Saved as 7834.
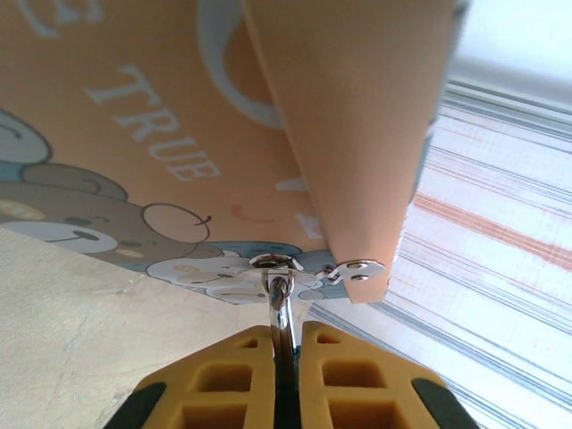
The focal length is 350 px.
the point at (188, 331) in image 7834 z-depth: 28.6 centimeters
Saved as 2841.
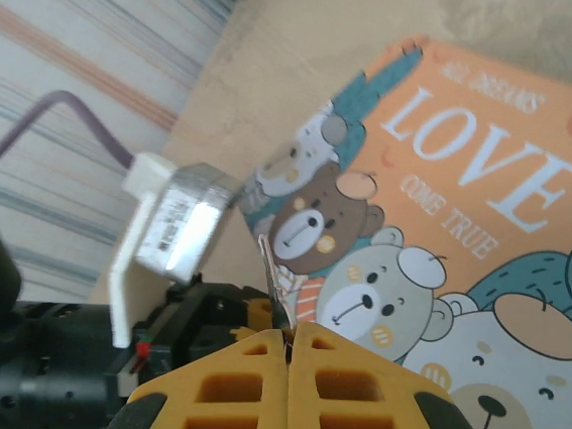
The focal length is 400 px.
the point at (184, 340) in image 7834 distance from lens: 28.4 centimeters
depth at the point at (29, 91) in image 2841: 58.0 centimeters
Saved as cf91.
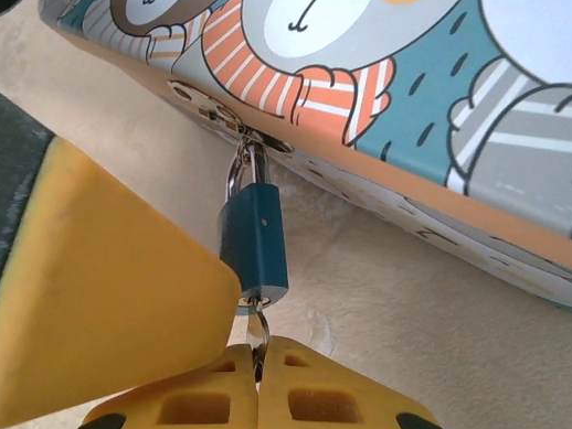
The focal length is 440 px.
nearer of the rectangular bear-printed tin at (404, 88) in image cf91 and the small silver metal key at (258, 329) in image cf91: the rectangular bear-printed tin
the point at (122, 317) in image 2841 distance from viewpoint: 16.5 centimeters
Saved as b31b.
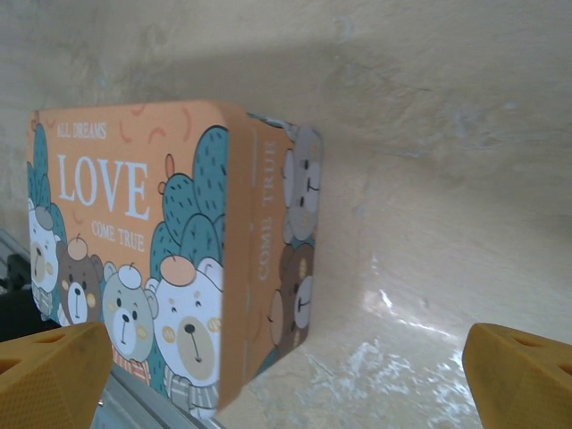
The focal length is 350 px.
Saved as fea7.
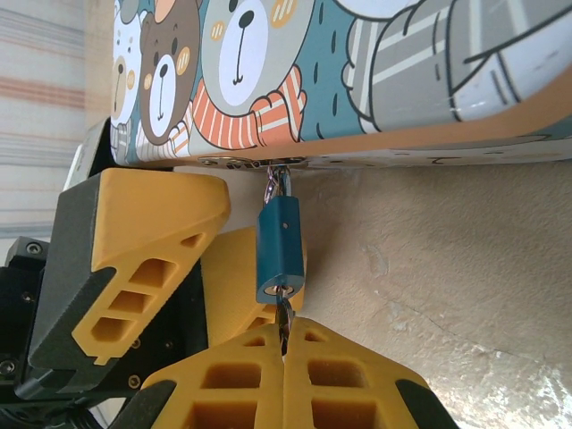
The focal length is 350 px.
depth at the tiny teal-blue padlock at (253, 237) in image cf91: 9.2 centimeters
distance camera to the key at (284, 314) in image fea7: 9.3 centimeters
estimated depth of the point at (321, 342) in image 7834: 8.0 centimeters
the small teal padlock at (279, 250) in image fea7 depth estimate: 9.2 centimeters
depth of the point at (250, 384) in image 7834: 7.2 centimeters
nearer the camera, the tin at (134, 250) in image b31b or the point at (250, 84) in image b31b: the tin at (134, 250) in image b31b
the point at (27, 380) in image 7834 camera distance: 16.6 centimeters
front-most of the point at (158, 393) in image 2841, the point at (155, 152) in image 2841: the point at (158, 393) in image 2841
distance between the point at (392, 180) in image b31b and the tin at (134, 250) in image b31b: 12.3 centimeters
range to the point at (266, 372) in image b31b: 21.7 centimeters
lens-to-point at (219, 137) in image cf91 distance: 18.3 centimeters
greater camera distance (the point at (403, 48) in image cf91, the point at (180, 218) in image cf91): the point at (180, 218) in image cf91
